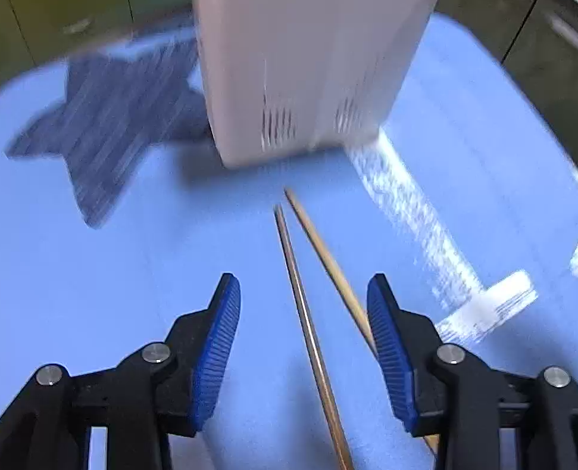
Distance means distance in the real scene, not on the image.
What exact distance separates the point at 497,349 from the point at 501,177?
15.4cm

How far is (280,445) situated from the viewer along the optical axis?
190mm

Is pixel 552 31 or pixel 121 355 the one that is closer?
pixel 121 355

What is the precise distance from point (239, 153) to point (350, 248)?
102mm

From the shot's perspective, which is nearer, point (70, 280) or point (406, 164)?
point (70, 280)

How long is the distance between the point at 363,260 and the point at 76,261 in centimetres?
19.9

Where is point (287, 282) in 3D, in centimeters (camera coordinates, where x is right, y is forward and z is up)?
(-0.1, 23.4, -3.0)

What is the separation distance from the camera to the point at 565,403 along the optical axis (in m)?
0.055

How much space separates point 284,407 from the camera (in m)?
0.200

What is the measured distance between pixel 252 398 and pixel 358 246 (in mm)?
122

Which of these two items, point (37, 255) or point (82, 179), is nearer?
point (37, 255)

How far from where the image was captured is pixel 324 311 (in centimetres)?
22.7

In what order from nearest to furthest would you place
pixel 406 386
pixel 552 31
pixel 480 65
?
pixel 406 386, pixel 480 65, pixel 552 31

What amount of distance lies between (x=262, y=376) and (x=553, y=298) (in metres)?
0.232

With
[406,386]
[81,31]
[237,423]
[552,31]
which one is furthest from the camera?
[81,31]

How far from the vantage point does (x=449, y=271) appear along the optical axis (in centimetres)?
24.3

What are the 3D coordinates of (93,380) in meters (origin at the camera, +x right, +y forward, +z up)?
(-0.047, 0.075, -0.036)

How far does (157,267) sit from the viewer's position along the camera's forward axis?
23.0 cm

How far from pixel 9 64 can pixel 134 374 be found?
1.633 meters

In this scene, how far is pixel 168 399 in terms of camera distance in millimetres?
69

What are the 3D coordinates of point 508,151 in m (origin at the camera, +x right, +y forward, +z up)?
(0.210, 0.299, 0.075)

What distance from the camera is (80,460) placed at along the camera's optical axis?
57 millimetres

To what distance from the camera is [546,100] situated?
0.587m
